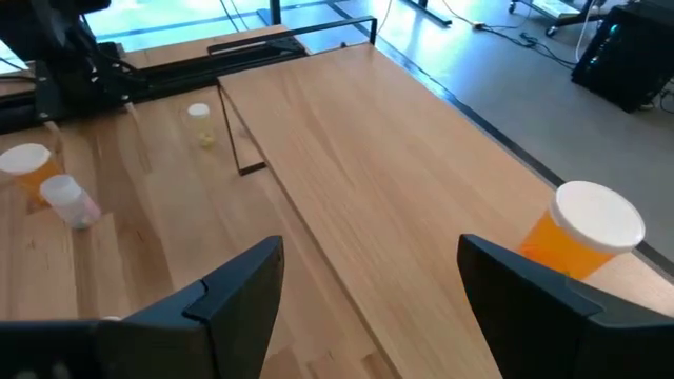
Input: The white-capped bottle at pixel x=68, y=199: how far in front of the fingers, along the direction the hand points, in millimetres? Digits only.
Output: 241
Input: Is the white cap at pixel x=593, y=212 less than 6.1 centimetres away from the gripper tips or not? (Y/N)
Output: N.
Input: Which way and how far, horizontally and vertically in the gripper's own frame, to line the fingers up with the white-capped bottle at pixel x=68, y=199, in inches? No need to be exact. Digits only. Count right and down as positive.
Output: (-12, 3)
